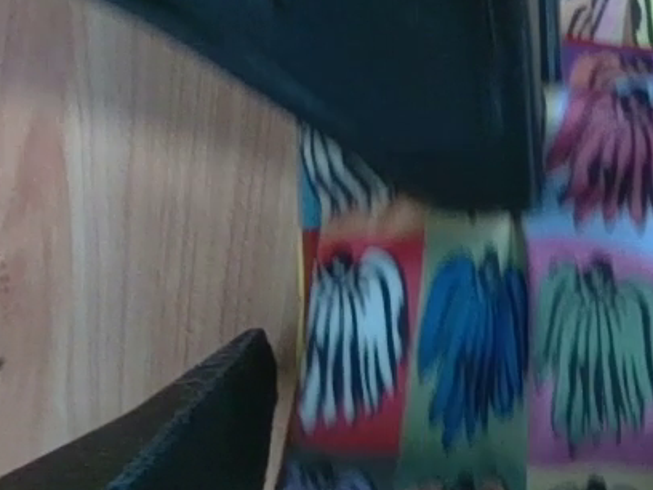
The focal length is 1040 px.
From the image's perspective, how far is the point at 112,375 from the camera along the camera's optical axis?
16.2 cm

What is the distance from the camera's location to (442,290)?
0.12 meters

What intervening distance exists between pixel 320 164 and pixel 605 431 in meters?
0.05

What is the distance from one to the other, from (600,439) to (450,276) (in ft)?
0.09

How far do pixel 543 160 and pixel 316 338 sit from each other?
0.04 metres

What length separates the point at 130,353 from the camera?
0.16m

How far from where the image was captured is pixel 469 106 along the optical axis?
0.10 meters

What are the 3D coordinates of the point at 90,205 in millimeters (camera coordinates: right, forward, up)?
(-34, 160, 6)

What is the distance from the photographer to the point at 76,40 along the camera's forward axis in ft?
0.52

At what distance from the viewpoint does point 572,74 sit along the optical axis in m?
0.12

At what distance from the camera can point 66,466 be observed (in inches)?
4.00

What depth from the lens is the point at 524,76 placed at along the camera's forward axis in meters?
0.10

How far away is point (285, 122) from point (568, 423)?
6.2 centimetres

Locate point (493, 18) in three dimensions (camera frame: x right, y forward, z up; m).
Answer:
(0.015, 0.091, 0.020)

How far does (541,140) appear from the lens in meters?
0.11

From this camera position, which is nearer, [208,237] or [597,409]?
[597,409]

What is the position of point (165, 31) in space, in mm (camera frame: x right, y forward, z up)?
(-15, 101, 20)
